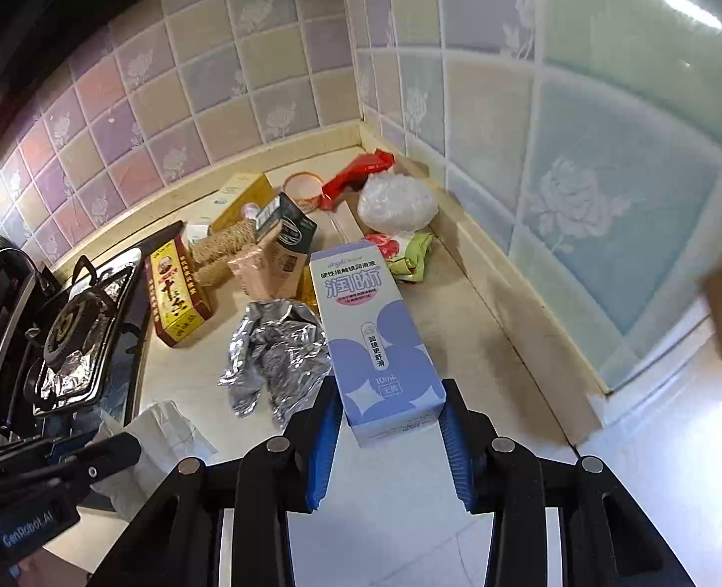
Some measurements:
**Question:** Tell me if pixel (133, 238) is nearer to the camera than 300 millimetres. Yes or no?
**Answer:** no

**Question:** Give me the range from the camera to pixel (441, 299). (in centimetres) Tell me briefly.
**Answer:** Pixel (441, 299) sits 24.3 centimetres from the camera.

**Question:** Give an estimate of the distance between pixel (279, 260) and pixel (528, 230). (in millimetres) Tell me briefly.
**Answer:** Measured in 3D, the distance from pixel (279, 260) to pixel (528, 230) is 174 millimetres.

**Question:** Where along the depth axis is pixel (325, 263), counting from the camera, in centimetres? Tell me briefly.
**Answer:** The estimated depth of pixel (325, 263) from the camera is 14.4 centimetres.

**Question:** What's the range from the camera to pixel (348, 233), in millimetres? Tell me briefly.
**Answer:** The distance from the camera to pixel (348, 233) is 285 millimetres.

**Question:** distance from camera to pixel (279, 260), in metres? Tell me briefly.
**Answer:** Seen from the camera, pixel (279, 260) lies at a depth of 0.224 metres.

